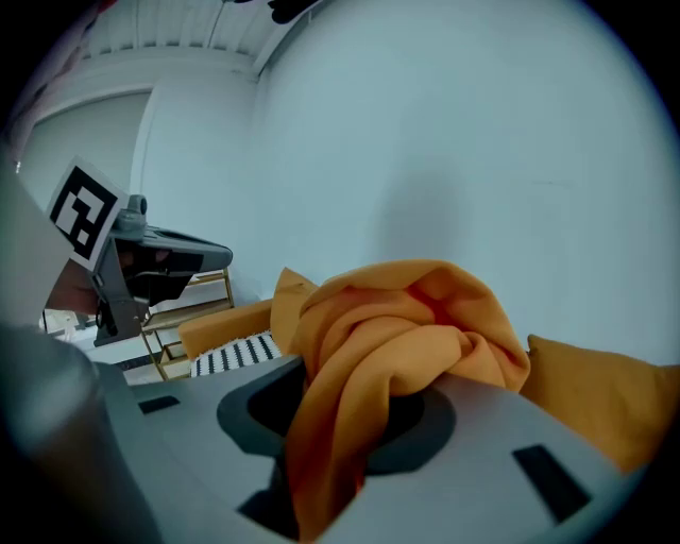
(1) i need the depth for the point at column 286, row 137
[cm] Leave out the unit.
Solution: 76.7
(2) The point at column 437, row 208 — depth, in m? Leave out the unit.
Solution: 0.351
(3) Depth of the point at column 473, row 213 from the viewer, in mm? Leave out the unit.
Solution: 292
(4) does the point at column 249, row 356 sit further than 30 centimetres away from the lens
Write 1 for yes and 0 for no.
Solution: 1
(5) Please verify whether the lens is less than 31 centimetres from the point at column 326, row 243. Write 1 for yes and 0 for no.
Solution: 0
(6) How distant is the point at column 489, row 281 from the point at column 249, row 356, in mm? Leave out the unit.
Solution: 866
